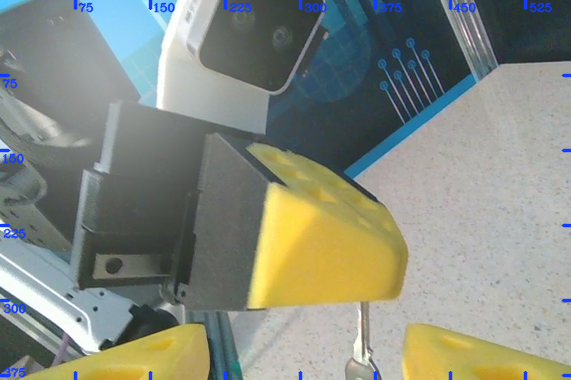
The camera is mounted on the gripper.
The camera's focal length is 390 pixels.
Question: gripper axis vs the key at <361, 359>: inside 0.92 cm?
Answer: nope

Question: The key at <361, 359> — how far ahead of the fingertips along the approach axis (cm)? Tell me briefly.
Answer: 0.8 cm.

